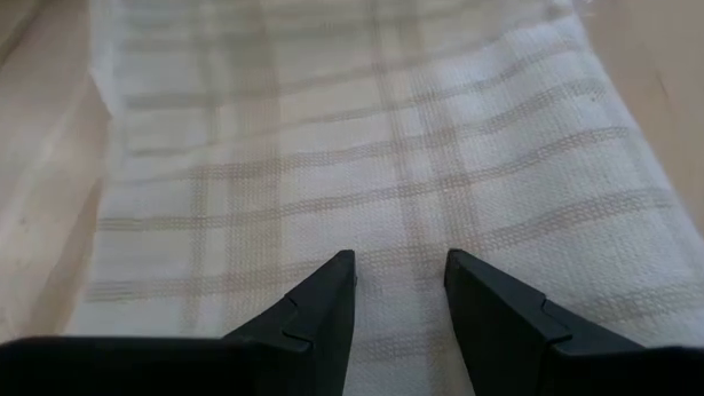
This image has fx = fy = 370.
Seen from the camera, which is farther off, the surface at 491,283 or the surface at 574,72?
the surface at 574,72
Taking the surface at 490,278 as the reference, how far behind it is the surface at 546,268 in depth, in millimeters? Roughly is fine. Write numbers in words.
twenty-three millimetres
Depth to the surface at 291,247, please. (Unit: millimeters) Roughly is fine. Write numbers in words.
one hundred twenty-three millimetres
Tell me the distance between the surface at 291,247 and the surface at 546,268. (Unit: millimeters) Roughly is fine. Write numbers in words.
seventy-eight millimetres
Which is nearer to the camera, would you say: the surface at 687,245 or the surface at 278,354?
the surface at 278,354
Now find how far the surface at 491,283 is from the surface at 687,245. (Unit: millimeters) Roughly is fine. Write numbers in words.
sixty-eight millimetres
need distance the surface at 490,278 to the surface at 574,72
(Unit: millimeters) Roughly is fine. Write numbers in words.
ninety-two millimetres
